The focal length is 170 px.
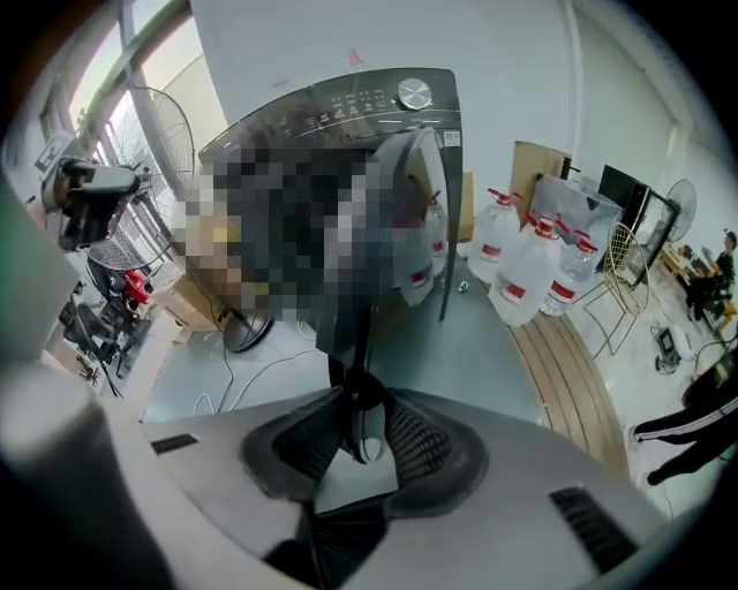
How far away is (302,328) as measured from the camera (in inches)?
36.59

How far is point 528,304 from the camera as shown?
635 millimetres

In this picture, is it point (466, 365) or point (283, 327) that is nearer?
point (466, 365)

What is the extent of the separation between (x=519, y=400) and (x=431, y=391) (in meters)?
0.348

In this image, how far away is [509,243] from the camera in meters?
0.609

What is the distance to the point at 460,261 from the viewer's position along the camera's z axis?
1.029 m

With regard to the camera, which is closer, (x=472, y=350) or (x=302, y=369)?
(x=472, y=350)

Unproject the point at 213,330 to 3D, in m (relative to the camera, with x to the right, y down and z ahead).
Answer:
(-1.159, 0.220, 1.050)

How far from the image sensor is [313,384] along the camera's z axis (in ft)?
2.331

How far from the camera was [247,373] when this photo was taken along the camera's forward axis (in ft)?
2.584

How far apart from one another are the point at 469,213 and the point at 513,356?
95.4 cm

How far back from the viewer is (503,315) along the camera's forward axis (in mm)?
739

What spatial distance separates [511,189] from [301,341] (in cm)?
173.0

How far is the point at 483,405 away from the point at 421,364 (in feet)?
0.931

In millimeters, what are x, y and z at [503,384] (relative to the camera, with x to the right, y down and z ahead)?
(516, 320, 534)

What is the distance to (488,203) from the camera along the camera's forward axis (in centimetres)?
101.9

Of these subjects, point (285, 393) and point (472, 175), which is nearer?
point (285, 393)

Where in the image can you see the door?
[347, 347]
